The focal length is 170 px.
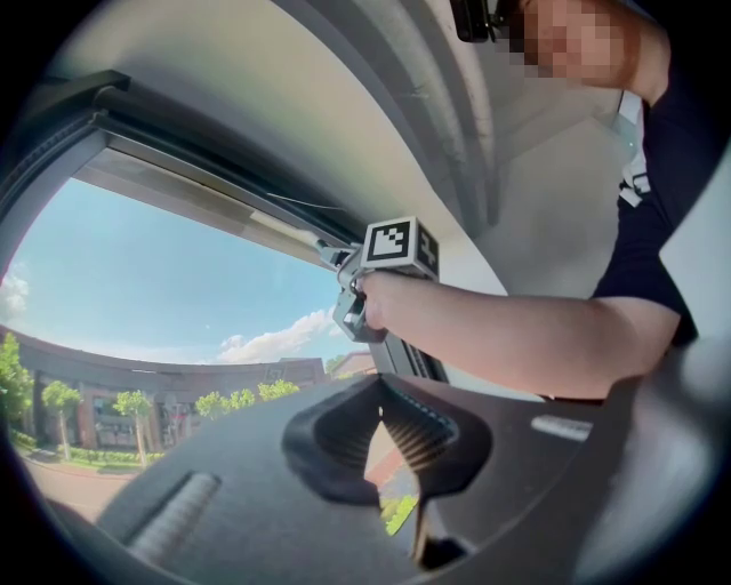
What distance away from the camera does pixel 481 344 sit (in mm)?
136

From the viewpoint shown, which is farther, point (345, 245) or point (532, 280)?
point (532, 280)

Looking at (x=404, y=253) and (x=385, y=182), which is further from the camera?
(x=385, y=182)

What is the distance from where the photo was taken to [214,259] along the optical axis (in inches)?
11.70

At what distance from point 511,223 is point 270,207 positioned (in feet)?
5.392

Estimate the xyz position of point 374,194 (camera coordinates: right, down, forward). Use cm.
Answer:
(0.1, -30.8, 51.5)

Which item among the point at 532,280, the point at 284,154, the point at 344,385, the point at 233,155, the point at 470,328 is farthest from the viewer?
the point at 532,280

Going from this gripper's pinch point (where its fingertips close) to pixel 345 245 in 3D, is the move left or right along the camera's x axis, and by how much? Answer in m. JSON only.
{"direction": "left", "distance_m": 0.090}

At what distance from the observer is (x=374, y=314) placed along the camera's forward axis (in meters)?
0.208

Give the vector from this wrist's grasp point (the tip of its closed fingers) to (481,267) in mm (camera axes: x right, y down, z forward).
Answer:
(294, -117, 331)

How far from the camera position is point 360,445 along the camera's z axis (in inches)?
3.05

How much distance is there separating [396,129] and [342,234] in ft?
1.034

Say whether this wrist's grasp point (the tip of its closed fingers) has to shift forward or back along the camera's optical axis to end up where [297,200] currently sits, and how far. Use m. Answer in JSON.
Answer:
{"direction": "forward", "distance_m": 0.217}

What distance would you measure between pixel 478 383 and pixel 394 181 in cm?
63.5

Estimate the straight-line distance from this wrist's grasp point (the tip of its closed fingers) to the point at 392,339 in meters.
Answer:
0.400

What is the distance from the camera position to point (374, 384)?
0.094 metres

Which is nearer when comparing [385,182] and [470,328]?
[470,328]

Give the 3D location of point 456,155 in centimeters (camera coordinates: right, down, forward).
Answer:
(38.8, -63.5, 64.9)

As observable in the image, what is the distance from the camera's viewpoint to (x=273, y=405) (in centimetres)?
6.3

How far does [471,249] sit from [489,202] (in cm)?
89.3

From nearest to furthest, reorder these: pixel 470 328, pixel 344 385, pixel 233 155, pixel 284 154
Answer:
pixel 344 385, pixel 470 328, pixel 233 155, pixel 284 154

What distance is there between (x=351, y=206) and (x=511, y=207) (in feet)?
4.711

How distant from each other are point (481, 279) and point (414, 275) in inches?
13.77

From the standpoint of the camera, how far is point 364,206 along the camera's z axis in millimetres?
547

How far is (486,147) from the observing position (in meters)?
0.626

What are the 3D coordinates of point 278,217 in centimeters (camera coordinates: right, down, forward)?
(-23.2, -17.7, 37.2)

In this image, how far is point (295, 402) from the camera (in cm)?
6.7
